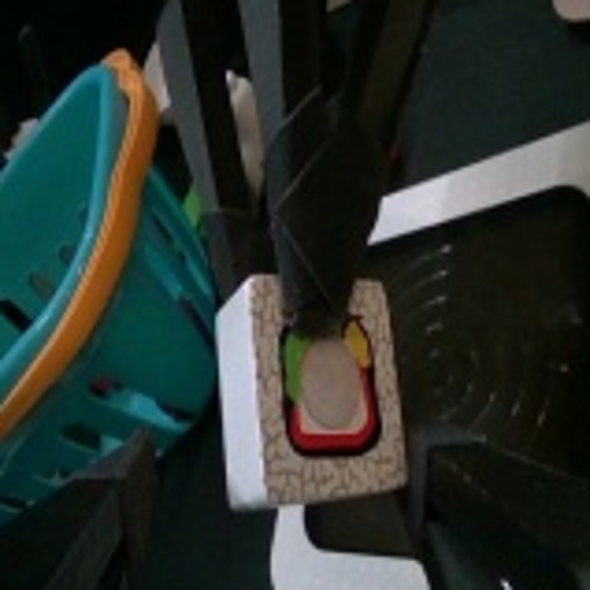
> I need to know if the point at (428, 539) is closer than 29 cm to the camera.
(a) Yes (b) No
a
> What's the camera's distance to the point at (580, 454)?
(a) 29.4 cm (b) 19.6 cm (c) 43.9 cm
b
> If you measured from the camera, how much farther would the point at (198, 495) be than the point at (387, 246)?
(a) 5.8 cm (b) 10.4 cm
a
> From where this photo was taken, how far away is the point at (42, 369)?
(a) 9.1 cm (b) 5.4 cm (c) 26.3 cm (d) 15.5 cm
c
